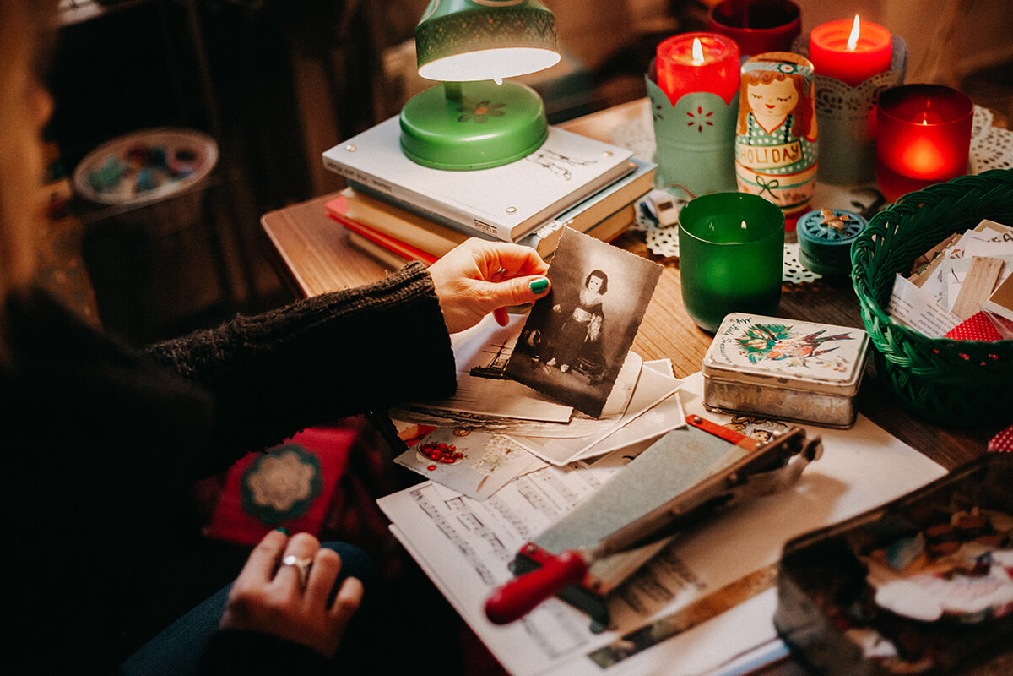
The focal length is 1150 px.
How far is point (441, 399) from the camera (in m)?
0.89
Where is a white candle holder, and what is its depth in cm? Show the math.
Location: (851, 118)
Endpoints: (836, 183), (891, 35)
Size in the image = sqrt((891 - 836)^2 + (183 - 35)^2) = 158 px
Physical size ≈ 14.1 cm
Distance = focal length * physical size / size in the image = 1150 * 14.1 / 158 = 102.6 cm
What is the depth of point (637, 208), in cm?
107.1
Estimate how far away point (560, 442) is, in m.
0.84
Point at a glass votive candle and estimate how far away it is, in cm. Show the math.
Location: (730, 257)
Endpoints: (716, 329), (738, 193)
Size in the image = sqrt((738 - 716)^2 + (329 - 193)^2) = 138 px
Physical size ≈ 10.8 cm
Distance = focal length * physical size / size in the image = 1150 * 10.8 / 138 = 90.0 cm
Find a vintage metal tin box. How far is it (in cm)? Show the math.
Location: (784, 369)
Endpoints: (703, 362), (861, 375)
Size in the image = sqrt((861 - 703)^2 + (375 - 362)^2) = 159 px
Physical size ≈ 11.3 cm
Distance = focal length * physical size / size in the image = 1150 * 11.3 / 159 = 81.7 cm
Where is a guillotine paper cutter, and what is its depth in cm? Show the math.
Location: (647, 513)
Endpoints: (485, 610), (799, 427)
Size in the image = sqrt((799 - 485)^2 + (610 - 427)^2) = 363 px
Physical size ≈ 23.6 cm
Distance = focal length * physical size / size in the image = 1150 * 23.6 / 363 = 74.8 cm
